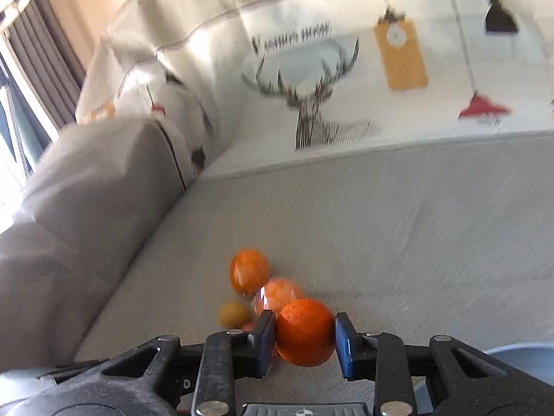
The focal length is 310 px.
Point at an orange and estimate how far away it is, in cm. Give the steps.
Location: (304, 324)
Edge pixels: (305, 298), (305, 366)
Size in the image = 366 - 298 = 68 px
Actual size: about 3.2 cm
Depth = focal length * actual size / size in the image = 310 * 3.2 / 68 = 14.6 cm
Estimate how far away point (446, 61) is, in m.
0.354
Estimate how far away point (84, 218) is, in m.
0.269
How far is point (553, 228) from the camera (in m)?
0.201
